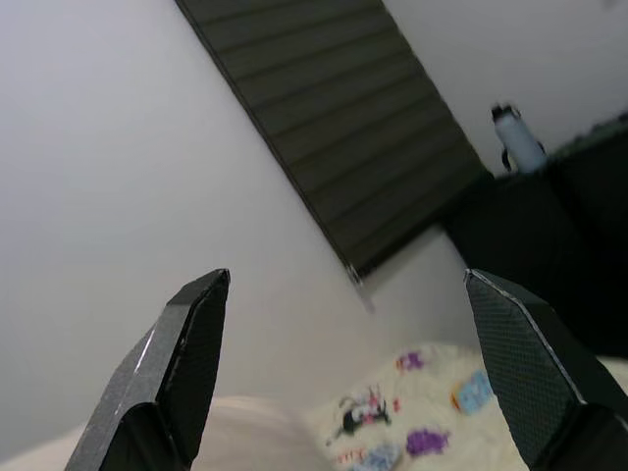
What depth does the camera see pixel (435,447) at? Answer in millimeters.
835 millimeters
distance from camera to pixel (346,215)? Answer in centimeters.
136.1 centimeters
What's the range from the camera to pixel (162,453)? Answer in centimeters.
7.1 centimeters
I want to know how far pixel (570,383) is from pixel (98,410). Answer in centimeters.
8.1 centimeters
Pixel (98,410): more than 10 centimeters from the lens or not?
No
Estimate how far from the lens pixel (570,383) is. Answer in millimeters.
69 millimeters
